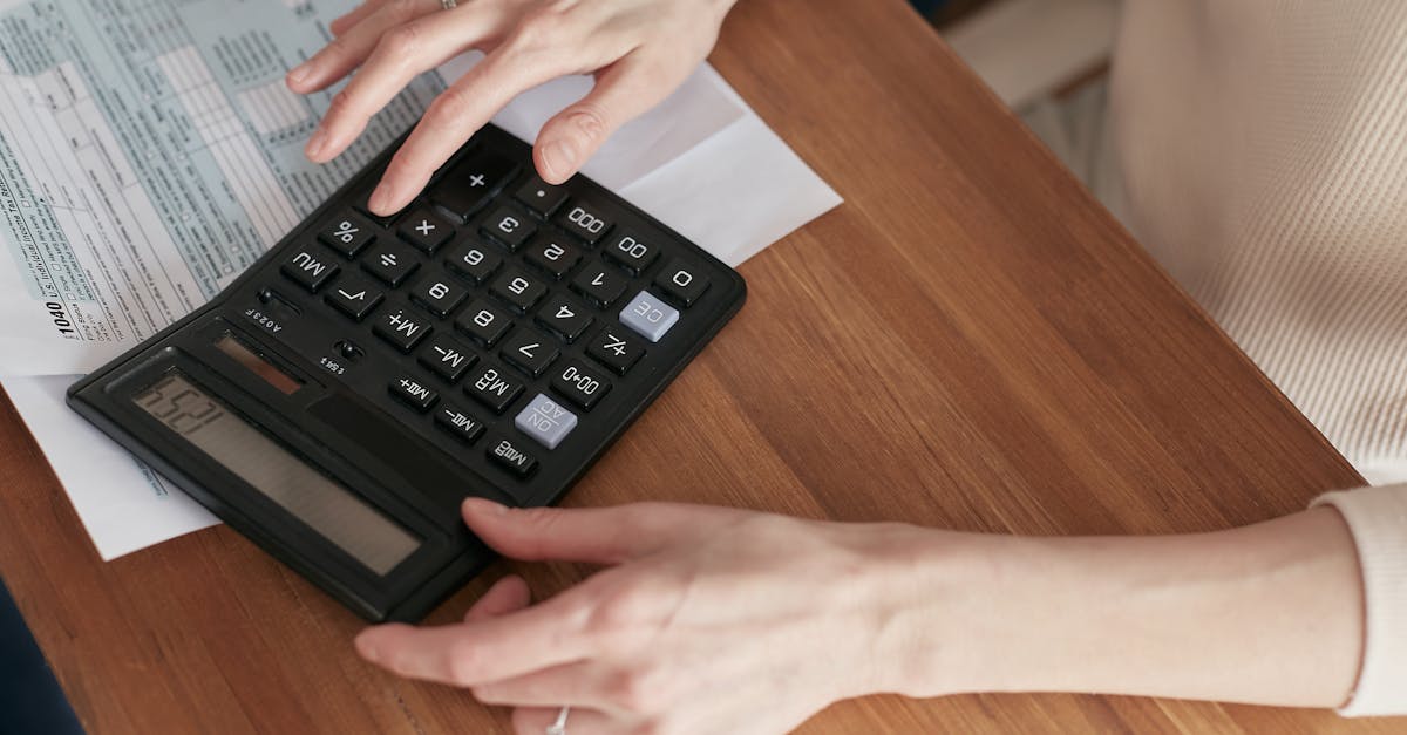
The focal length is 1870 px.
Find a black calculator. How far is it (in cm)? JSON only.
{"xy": [417, 369], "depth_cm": 75.7}
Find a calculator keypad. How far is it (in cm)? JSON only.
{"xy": [500, 307], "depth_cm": 77.2}
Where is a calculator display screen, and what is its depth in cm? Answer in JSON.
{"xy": [279, 475], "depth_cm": 72.6}
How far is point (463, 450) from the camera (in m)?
0.739
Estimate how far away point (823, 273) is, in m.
0.820
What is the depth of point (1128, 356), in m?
0.800
